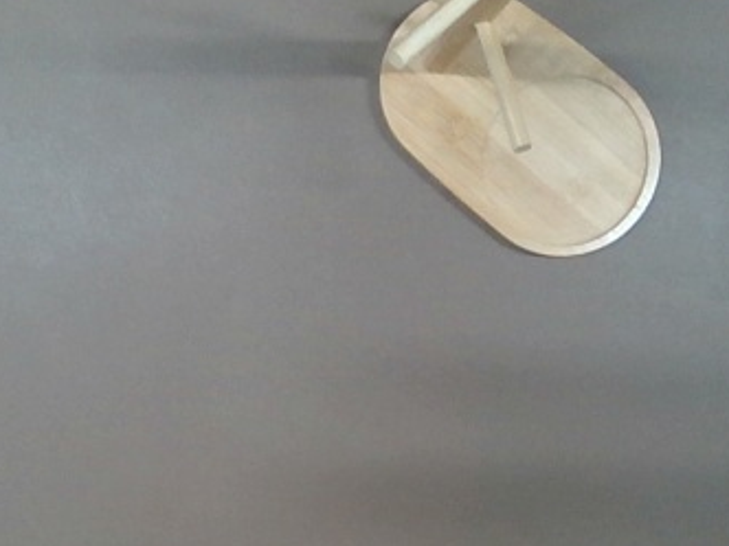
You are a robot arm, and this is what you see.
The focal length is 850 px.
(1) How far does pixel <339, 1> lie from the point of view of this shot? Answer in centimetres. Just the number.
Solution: 63.0
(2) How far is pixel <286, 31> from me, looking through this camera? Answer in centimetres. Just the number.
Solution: 62.7
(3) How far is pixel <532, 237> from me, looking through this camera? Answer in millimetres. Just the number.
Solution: 638
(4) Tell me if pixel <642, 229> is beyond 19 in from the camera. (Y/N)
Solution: Y.
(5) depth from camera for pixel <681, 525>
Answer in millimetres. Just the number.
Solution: 662
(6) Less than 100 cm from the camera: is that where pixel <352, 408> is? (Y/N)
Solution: Y.
